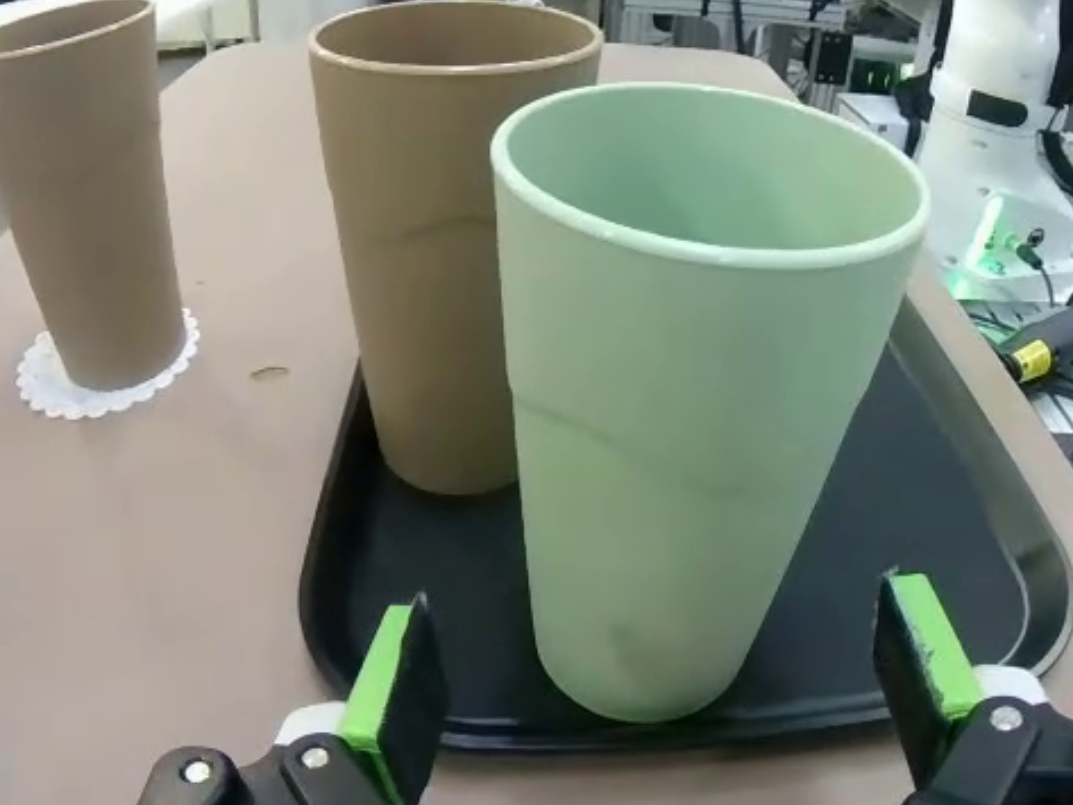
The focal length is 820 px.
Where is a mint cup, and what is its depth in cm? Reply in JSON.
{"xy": [704, 386], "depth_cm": 13.7}
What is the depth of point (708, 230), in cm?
20.7
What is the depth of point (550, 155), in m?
0.17
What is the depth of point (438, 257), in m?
0.22
